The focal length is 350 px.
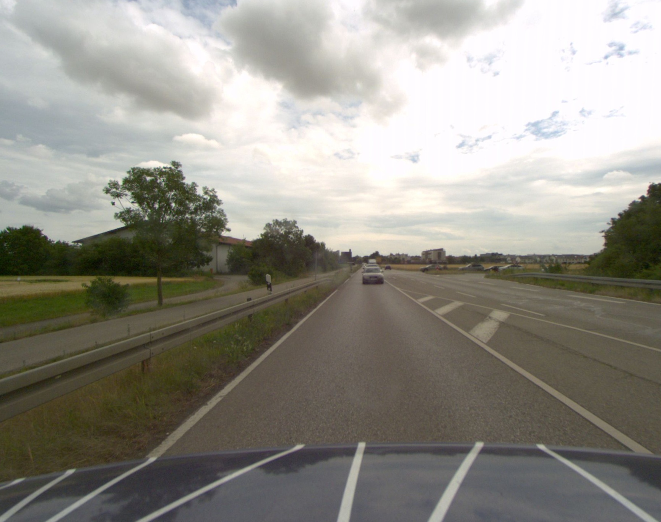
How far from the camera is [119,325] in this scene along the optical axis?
11.9 m

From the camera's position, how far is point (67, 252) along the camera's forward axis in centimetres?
5555

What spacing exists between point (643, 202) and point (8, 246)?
267 ft

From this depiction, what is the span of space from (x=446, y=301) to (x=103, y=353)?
11.9 meters

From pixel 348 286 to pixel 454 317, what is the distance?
1673cm

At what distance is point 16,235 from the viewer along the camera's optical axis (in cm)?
5534

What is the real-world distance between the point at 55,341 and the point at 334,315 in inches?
292

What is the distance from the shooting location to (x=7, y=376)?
6407 mm

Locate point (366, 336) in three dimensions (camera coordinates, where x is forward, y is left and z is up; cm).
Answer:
(804, -87, -177)

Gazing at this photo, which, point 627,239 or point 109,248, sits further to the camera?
point 109,248

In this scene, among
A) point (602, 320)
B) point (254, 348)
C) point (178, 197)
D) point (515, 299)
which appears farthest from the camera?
point (178, 197)

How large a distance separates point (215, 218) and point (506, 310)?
46.4 ft

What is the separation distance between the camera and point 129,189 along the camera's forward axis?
1712cm

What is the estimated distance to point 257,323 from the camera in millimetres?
8822

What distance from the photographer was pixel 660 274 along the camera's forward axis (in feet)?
45.1

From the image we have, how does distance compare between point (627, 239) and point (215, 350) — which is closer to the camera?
point (215, 350)

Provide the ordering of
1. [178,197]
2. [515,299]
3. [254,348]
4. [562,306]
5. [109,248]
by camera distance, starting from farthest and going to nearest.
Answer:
[109,248]
[178,197]
[515,299]
[562,306]
[254,348]

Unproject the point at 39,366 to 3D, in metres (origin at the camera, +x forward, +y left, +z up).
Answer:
(6.93, 5.30, -1.96)

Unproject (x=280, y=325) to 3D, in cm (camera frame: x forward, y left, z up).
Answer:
(912, 124, -168)

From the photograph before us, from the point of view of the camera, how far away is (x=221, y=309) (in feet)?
50.5

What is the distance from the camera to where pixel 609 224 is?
101 feet

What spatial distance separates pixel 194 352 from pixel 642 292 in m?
15.6

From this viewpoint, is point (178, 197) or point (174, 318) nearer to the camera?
point (174, 318)
